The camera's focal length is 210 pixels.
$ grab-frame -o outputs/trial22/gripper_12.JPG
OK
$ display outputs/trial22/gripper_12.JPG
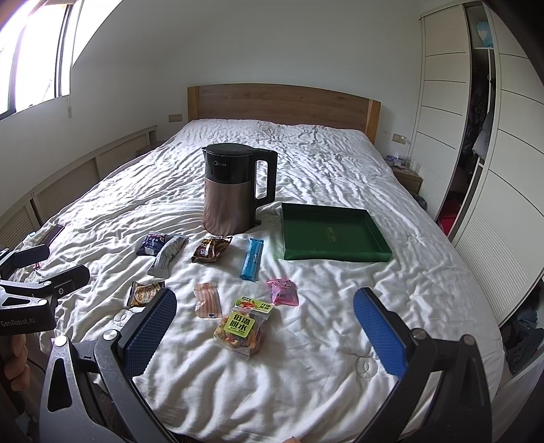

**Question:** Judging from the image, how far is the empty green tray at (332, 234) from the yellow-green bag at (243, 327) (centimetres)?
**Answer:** Close to 39.2 centimetres.

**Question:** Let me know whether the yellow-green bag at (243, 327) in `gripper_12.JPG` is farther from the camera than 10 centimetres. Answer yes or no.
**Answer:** yes

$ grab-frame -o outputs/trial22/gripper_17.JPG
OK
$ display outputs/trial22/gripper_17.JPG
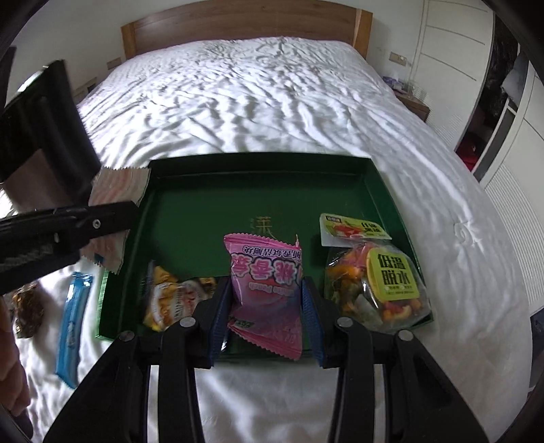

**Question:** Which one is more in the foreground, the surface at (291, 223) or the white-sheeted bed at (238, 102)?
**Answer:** The surface at (291, 223), it seems.

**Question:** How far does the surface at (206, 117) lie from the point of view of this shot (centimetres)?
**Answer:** Looks like 35.6 centimetres.

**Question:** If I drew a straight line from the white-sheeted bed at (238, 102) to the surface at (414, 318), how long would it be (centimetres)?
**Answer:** My estimate is 48.0 centimetres.

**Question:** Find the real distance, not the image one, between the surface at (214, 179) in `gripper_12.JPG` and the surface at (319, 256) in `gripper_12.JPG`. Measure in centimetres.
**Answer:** ~32.1 centimetres

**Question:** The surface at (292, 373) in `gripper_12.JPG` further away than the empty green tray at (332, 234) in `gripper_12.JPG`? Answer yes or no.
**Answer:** no

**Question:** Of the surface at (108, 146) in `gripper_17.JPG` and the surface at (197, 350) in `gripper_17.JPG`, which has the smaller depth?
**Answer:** Looks like the surface at (197, 350) in `gripper_17.JPG`.

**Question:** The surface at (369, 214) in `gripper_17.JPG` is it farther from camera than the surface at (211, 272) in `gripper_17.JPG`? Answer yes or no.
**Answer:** yes

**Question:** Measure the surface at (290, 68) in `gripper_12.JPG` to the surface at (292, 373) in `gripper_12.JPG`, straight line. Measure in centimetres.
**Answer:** I'd say 208.8 centimetres.

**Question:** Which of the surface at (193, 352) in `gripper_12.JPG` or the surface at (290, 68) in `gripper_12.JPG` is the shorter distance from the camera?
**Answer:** The surface at (193, 352) in `gripper_12.JPG` is nearer the lens.

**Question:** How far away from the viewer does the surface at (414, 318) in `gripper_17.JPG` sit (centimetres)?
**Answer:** 11.5 centimetres or so.

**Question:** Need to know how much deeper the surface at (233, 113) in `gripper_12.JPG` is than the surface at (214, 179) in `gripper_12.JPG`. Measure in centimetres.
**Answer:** About 123.9 centimetres further away.

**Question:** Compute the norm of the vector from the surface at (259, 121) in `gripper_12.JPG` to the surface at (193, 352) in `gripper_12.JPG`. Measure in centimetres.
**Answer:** I get 175.0 centimetres.

